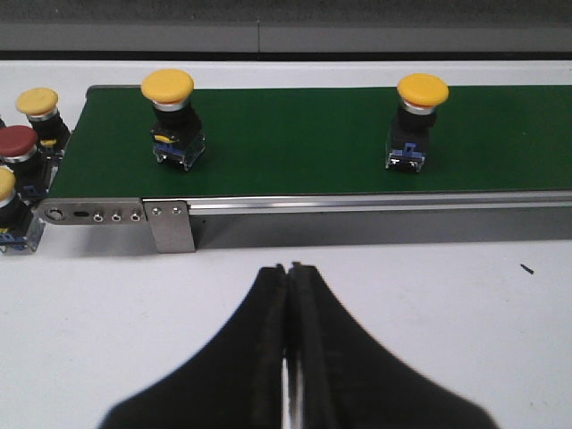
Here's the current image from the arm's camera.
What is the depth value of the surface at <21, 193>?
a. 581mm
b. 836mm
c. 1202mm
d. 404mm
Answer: d
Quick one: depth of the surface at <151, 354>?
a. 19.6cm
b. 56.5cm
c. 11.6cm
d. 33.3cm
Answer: d
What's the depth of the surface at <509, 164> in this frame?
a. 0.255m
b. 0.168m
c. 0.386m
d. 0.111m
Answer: c
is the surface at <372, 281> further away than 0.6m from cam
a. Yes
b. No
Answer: b
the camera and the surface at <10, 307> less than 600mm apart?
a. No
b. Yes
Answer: b
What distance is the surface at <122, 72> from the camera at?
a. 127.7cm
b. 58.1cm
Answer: b
